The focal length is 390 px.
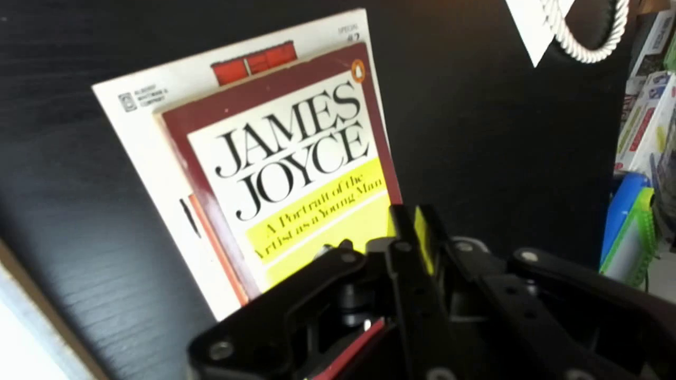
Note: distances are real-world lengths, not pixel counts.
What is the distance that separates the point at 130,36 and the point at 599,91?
46.0cm

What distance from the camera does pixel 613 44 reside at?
1.340 ft

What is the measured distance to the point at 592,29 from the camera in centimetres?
39.1

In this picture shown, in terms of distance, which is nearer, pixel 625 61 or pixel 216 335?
pixel 216 335

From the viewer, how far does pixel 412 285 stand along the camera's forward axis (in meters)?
0.099

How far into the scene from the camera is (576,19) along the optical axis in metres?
0.369

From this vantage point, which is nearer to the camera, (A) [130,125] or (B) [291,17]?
(A) [130,125]

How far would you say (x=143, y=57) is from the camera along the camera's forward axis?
0.164 metres

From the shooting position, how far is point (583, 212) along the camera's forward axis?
471mm

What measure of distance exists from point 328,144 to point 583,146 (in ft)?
1.175

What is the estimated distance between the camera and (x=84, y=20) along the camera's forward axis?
150mm

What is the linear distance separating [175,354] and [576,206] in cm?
44.9

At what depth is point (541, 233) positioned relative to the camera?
41.6cm

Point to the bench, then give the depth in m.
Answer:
[475, 132], 0.312 m

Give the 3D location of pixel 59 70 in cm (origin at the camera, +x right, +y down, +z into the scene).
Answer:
(-10.7, -4.6, 14.8)

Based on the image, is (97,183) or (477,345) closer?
(477,345)

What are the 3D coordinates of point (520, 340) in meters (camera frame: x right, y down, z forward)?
(0.037, 0.030, 0.079)

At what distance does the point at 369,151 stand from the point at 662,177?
0.856 m
